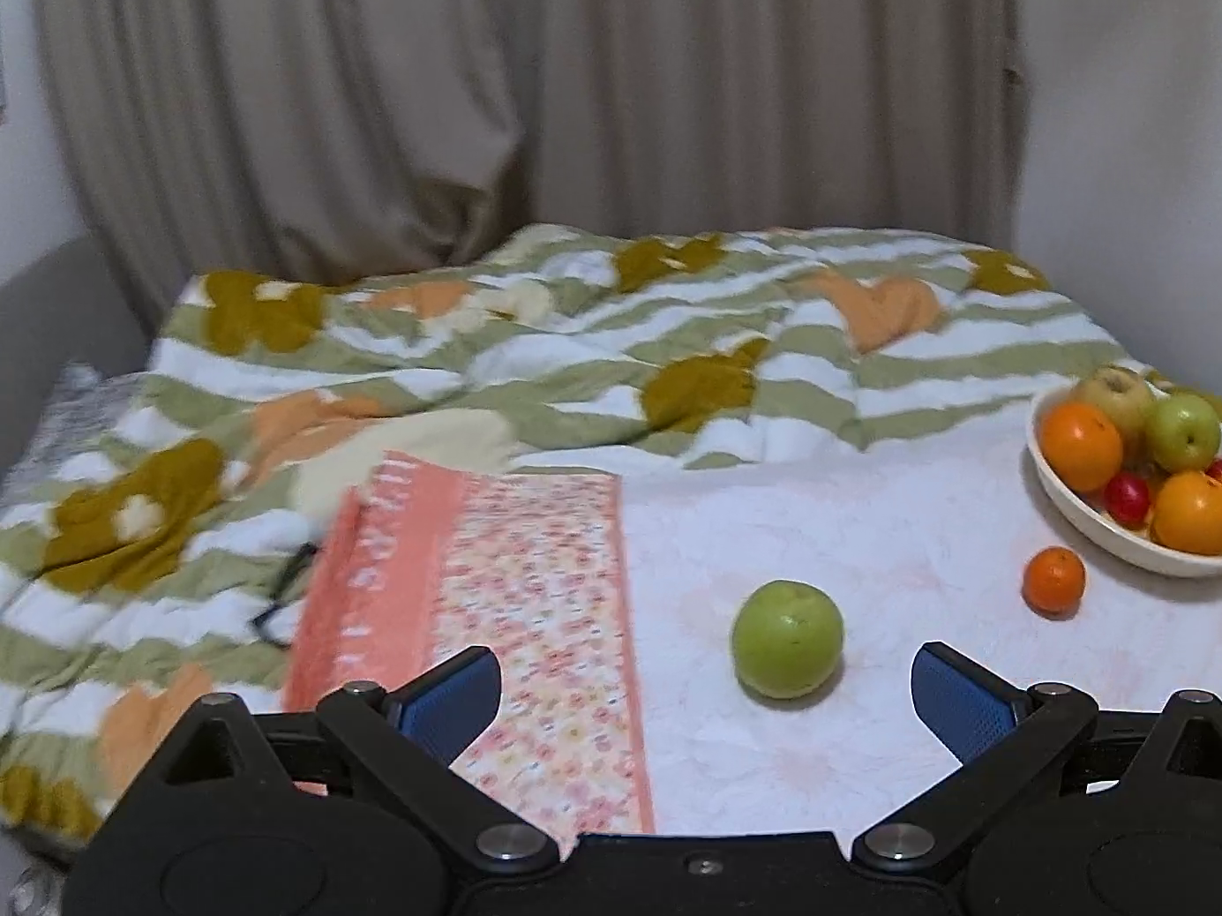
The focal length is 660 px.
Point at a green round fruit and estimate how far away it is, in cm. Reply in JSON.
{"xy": [786, 634], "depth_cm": 28.2}
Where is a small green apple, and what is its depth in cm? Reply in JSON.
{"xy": [1183, 426], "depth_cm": 33.1}
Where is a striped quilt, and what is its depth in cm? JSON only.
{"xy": [566, 350], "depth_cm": 89.2}
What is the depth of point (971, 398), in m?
0.819
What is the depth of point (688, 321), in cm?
97.3
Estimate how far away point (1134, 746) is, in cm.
8.4
